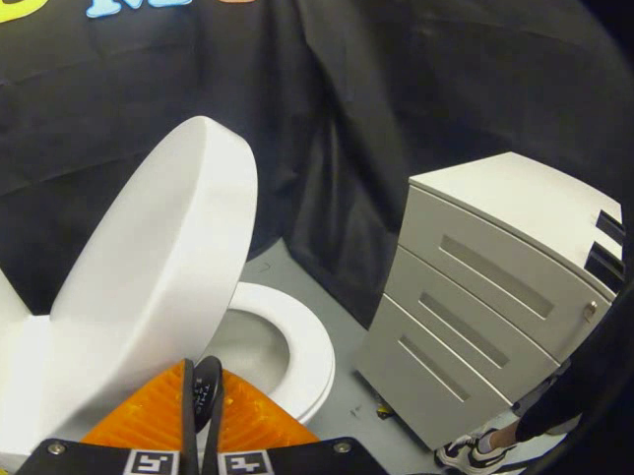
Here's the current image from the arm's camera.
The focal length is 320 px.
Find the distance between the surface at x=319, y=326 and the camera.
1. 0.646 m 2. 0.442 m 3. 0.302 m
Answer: 2.
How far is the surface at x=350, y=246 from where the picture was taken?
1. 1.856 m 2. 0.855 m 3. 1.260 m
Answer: 3.
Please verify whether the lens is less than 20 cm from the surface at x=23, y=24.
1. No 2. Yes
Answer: 1.
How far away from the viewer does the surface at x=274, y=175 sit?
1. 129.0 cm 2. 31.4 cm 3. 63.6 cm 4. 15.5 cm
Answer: 1.
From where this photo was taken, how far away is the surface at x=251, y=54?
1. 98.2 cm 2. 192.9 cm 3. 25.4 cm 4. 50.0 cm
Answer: 1.
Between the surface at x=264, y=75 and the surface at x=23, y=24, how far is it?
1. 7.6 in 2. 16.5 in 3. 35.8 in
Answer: 3.
